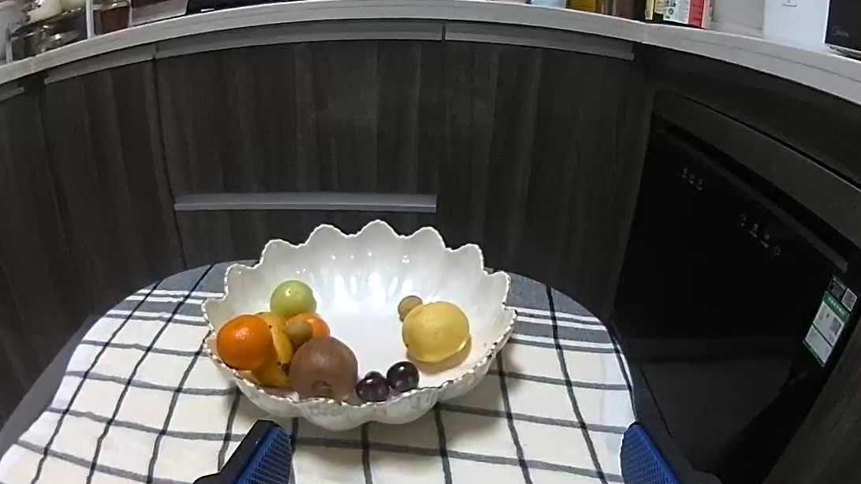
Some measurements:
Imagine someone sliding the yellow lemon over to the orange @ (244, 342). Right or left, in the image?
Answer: left
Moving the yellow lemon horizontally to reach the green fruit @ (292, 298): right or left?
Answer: left
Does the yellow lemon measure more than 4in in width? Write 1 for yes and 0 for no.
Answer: 0
